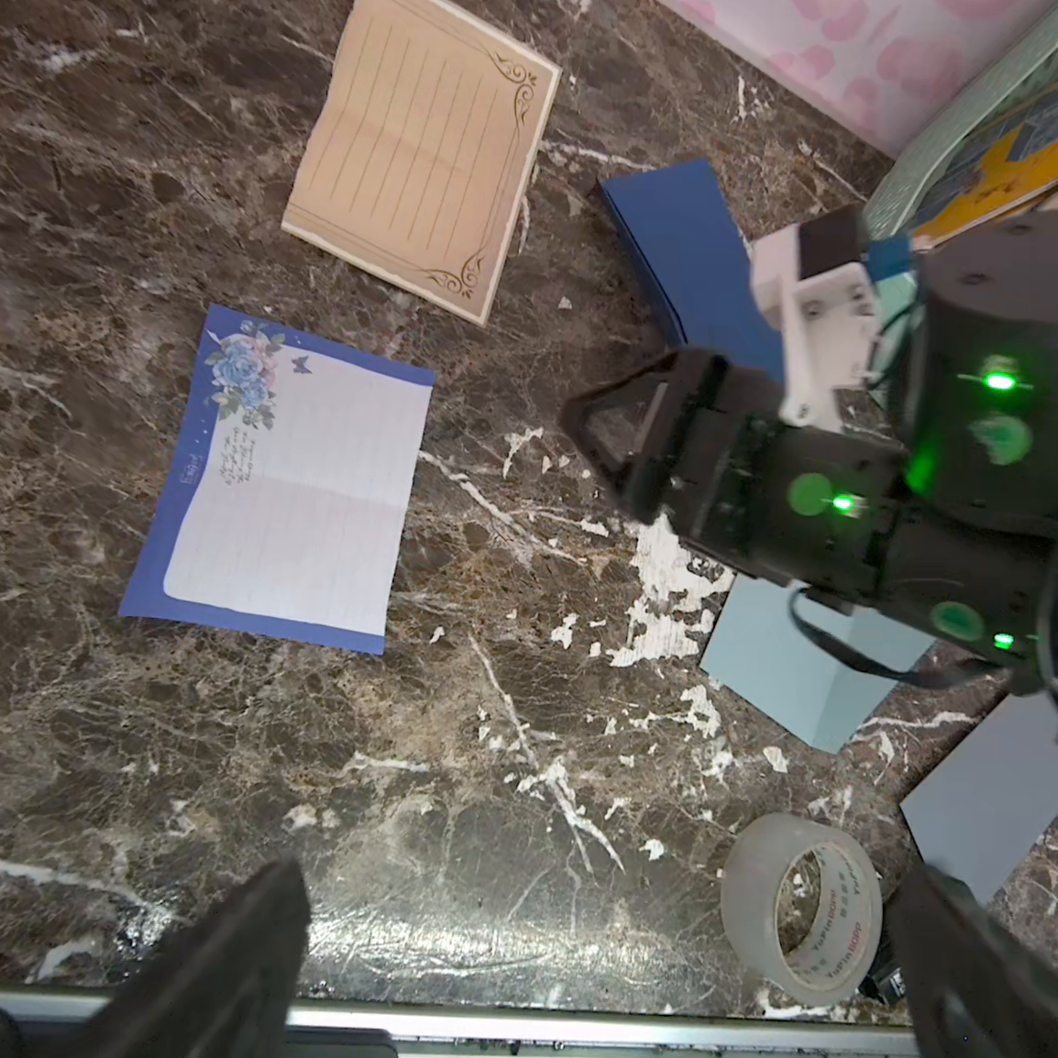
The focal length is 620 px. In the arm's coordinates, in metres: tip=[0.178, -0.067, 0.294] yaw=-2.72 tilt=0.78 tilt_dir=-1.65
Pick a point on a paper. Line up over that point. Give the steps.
Paper: at (414, 170)
Spot straight below the gripper: (382, 742)
Offset right in the picture ≈ -0.002 m
Offset up in the picture ≈ 0.337 m
Picture right, in the arm's axes = (cos(yaw), sin(yaw)) = (cos(-2.72), sin(-2.72)) = (-0.912, -0.409)
Picture up, in the arm's axes = (-sin(yaw), cos(yaw)) = (0.409, -0.912)
Move = offset right · picture right + offset up · picture up = -0.002 · (-0.912, -0.409) + 0.337 · (0.409, -0.912) = (0.140, -0.307) m
New position = tip + move = (0.178, -0.067) + (0.140, -0.307) = (0.318, -0.374) m
Length of the move = √(0.140² + (-0.307)²) = 0.337 m
Already lined up (within 0.02 m)? 0.337 ≥ 0.02, so no
